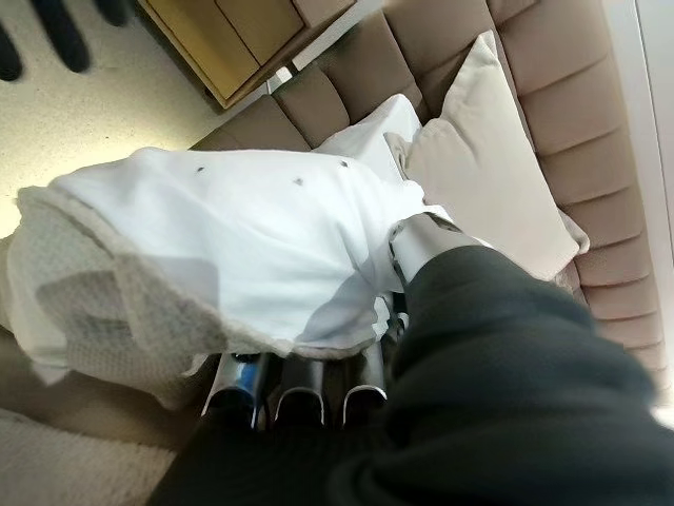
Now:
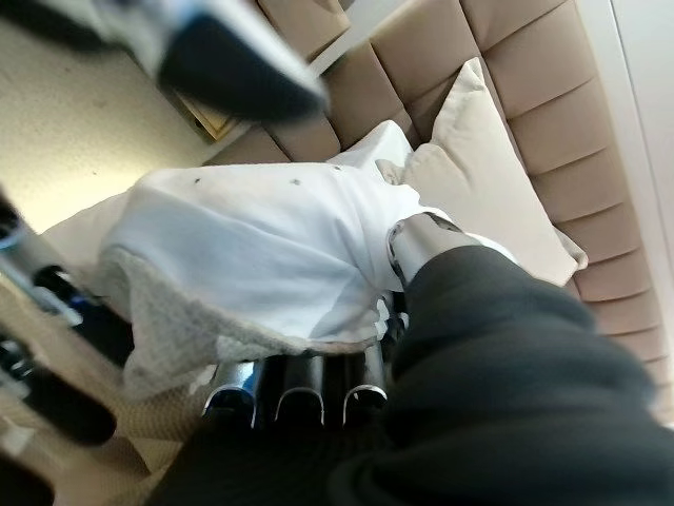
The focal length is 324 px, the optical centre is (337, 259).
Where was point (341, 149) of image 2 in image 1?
[350, 122]
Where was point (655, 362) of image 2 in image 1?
[651, 347]
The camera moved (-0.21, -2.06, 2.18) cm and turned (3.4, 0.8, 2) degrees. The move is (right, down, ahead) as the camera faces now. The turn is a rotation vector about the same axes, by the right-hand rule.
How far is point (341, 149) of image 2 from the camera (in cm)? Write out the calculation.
Same point in image 1: (350, 122)
Lens distortion: small
Corrected for the turn = (350, 122) rotated by (-3.4, -0.8, -2) degrees = (341, 144)
Parallax in y = 144 - 149 = -5 px, too small to triangulate
Depth by eye ≈ 99.7 cm
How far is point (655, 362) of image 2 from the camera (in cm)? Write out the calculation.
Same point in image 1: (651, 347)
Lens distortion: small
Corrected for the turn = (651, 347) rotated by (-3.4, -0.8, -2) degrees = (651, 356)
Parallax in y = 356 - 362 = -6 px, too small to triangulate
Depth by eye ≈ 142.9 cm
